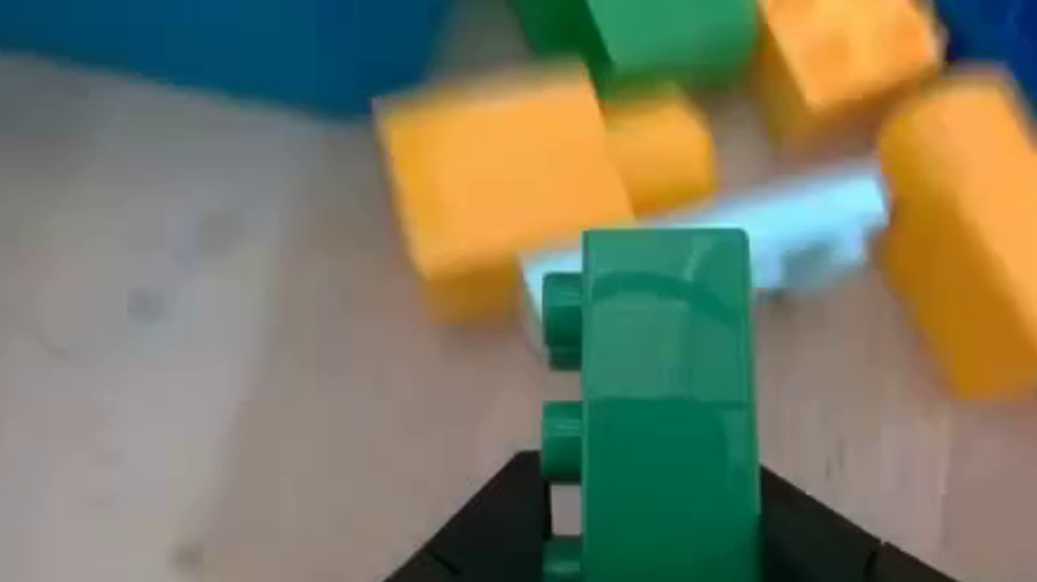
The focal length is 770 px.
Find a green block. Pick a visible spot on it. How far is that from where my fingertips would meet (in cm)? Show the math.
Where the fingertips would meet: at (619, 477), depth ≈ 11.0 cm
Green block: at (670, 559), depth ≈ 8.2 cm
Forward = object depth - fingertip depth = 8.2 - 11.0 = -2.8 cm
Right of the fingertips ≈ 0.3 cm
Down from the fingertips ≈ 0.4 cm
Total distance = √(forward² + right² + down²) = √((-2.8)² + 0.3² + 0.4²) = 2.8 cm
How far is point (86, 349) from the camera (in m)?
0.15
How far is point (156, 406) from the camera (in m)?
0.15
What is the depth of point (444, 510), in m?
0.15
